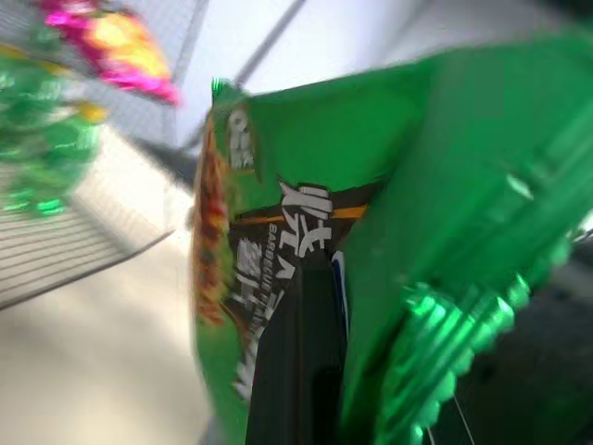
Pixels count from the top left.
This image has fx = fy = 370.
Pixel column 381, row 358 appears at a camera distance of 63 mm.
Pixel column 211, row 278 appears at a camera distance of 153 mm.
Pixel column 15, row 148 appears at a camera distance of 396 mm.
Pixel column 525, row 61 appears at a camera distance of 60 mm.
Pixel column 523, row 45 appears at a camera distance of 61 mm.
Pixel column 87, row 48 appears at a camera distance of 337 mm.
